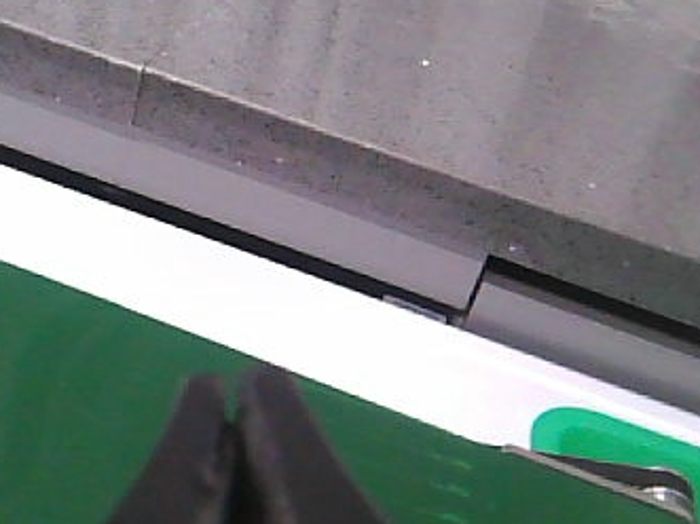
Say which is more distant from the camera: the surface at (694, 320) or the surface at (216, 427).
surface at (694, 320)
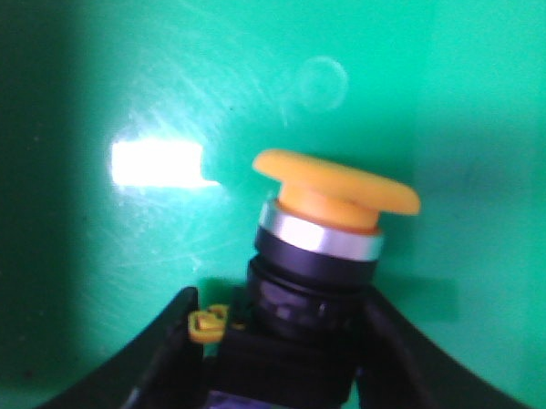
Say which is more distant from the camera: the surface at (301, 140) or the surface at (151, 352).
surface at (301, 140)
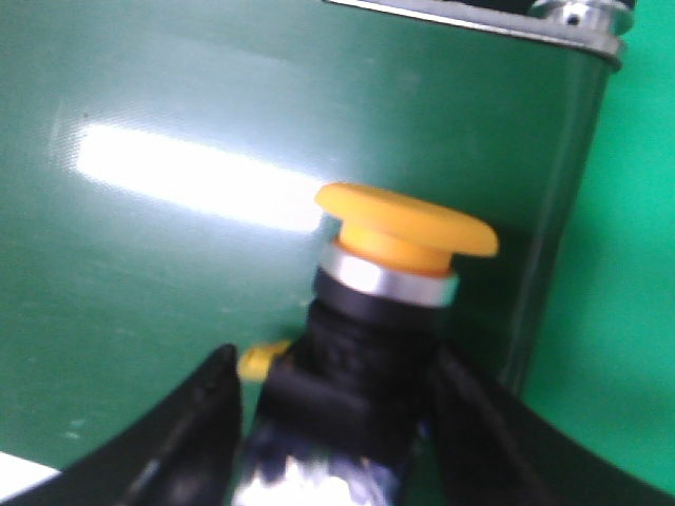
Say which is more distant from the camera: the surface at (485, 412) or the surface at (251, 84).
surface at (251, 84)
